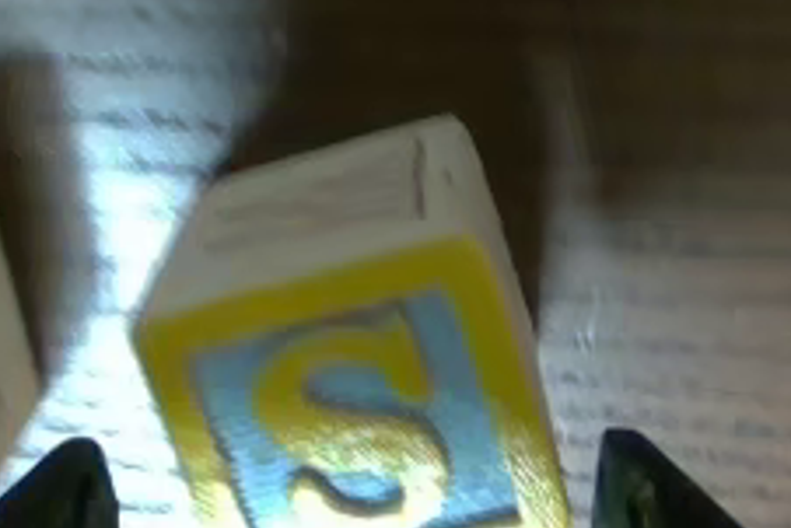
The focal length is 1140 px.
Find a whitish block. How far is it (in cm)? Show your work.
Location: (330, 337)
Edges: (171, 426), (530, 322)
Apparent size = √((530 - 171)² + (426 - 322)²) = 374 px
Physical size ≈ 3.0 cm
Depth = focal length · physical size / apparent size = 1140 · 3.0 / 374 = 9.1 cm
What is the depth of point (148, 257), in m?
0.122
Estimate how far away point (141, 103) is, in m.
0.117
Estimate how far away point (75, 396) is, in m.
0.127
